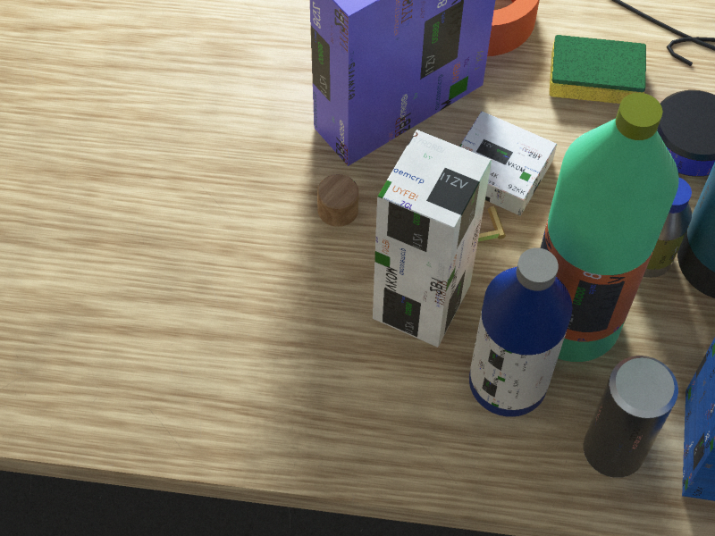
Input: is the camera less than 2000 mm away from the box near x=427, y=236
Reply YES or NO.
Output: YES
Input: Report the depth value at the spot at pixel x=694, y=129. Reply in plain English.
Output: It's about 1230 mm away.
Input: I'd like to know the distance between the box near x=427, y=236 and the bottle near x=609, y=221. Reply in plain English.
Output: My estimate is 143 mm.
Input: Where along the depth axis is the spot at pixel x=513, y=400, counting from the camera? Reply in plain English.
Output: Roughly 1085 mm.
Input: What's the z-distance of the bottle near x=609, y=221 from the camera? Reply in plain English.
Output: About 943 mm from the camera.
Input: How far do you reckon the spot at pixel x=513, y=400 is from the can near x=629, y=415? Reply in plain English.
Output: It's about 131 mm.
